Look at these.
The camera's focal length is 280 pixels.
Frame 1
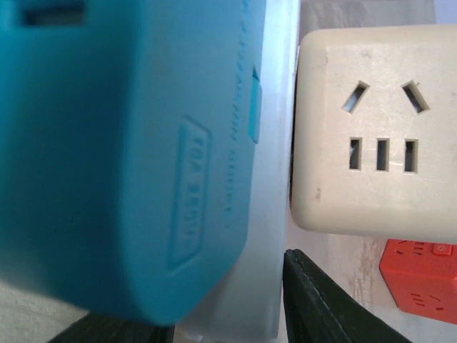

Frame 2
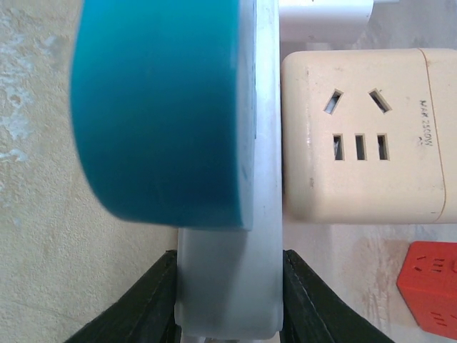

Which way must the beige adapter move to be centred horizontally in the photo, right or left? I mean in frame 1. Left
